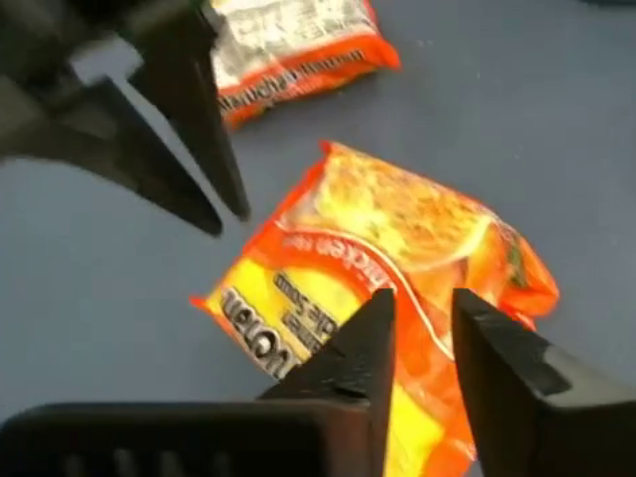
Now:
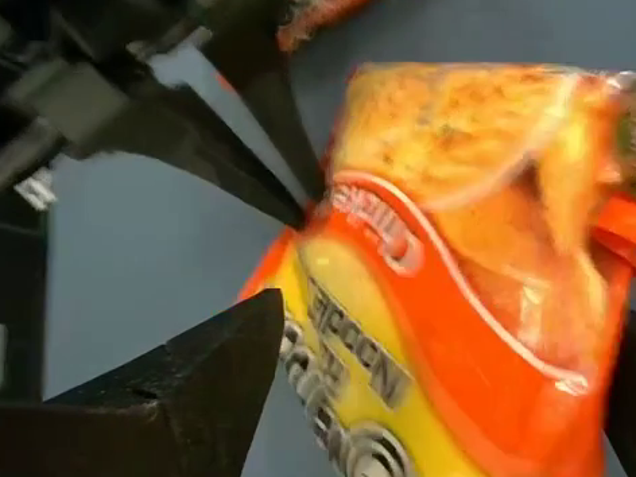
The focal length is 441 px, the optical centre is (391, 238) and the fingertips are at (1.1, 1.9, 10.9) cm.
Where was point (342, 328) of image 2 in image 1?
[316, 314]
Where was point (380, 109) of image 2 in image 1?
[365, 194]
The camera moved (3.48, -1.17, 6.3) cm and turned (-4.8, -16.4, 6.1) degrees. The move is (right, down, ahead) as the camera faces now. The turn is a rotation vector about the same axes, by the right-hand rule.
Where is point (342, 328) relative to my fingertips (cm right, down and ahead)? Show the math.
Same point in image 1: (316, 314)
Lens distortion: small
Corrected for the turn = (316, 314) rotated by (4.8, 16.4, -6.1) degrees = (450, 277)
Shift in x = 450 − 342 = 108 px
Pixels from centre = 450 − 391 = 59 px
Depth = (focal length × move right − pixels from centre × move ahead) ÷ shift = (441 × 3.48 − 59 × 6.3) ÷ 108 = (1534.68 − 371.7) ÷ 108 = 1162.98 ÷ 108 = 10.8 cm
Right of the camera = (x − centre x) × depth ÷ focal length = (342 − 391) × 10.8 ÷ 441 = -1.2 cm
Down from the camera = (y − centre y) × depth ÷ focal length = (328 − 238) × 10.8 ÷ 441 = 2.2 cm
From the fingertips = (right, down, depth) − fingertips = (-1.2, 2.2, 10.8) − (1.1, 1.9, 10.9) = (-2.3, 0.3, -0.1) cm
Between the fingers? maybe
